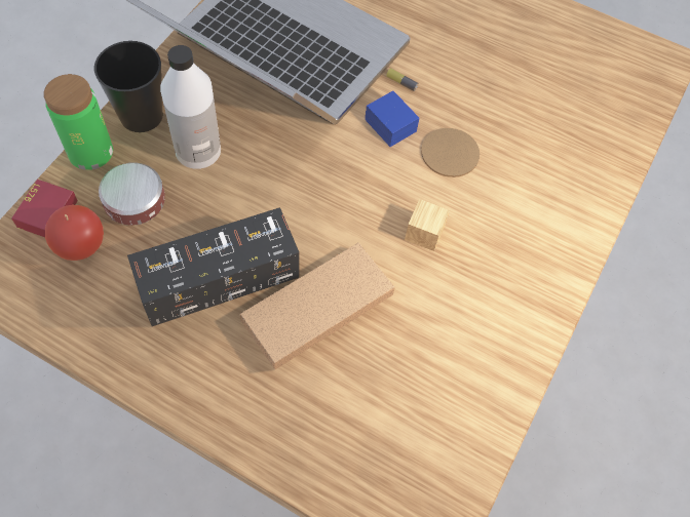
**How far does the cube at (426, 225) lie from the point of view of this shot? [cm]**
104.9

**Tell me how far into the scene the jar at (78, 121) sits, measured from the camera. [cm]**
101.5

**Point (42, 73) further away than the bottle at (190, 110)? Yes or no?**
Yes

